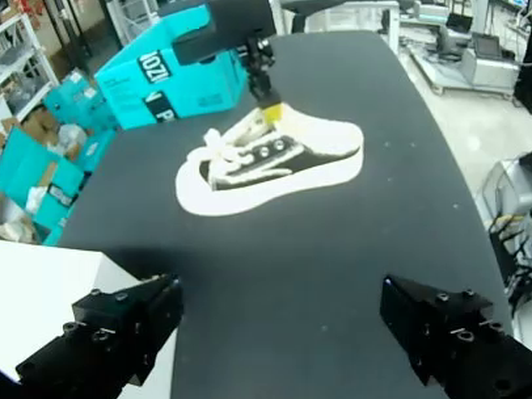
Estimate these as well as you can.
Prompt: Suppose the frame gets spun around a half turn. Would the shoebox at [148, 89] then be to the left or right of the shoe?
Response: Right.

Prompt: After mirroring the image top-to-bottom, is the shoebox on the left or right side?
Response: Left.

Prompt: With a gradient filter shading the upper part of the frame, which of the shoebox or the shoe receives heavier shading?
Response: The shoebox.

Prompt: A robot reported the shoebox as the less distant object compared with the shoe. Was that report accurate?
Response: No.

